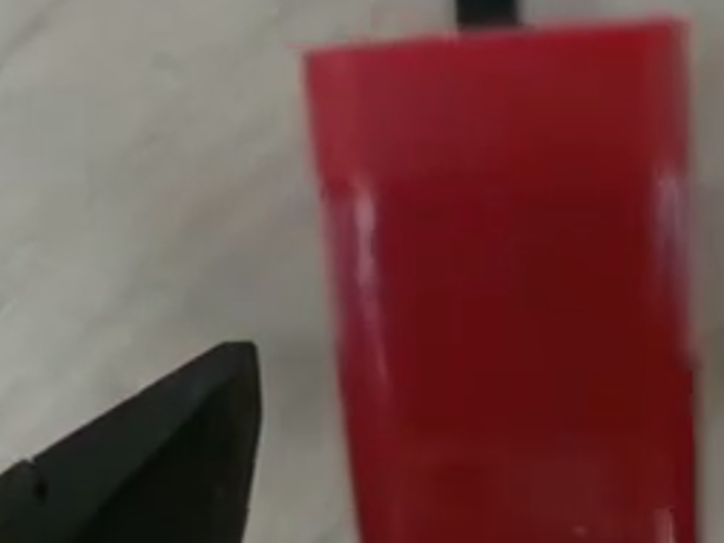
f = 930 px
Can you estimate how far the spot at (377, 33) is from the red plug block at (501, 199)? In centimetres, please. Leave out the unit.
2.5
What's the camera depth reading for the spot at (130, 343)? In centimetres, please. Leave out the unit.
12.1
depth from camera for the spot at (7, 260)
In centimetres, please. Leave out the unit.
12.1
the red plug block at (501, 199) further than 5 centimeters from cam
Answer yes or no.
Yes
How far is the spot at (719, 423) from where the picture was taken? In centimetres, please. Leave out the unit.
11.1
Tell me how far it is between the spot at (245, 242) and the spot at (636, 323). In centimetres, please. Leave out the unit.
4.8
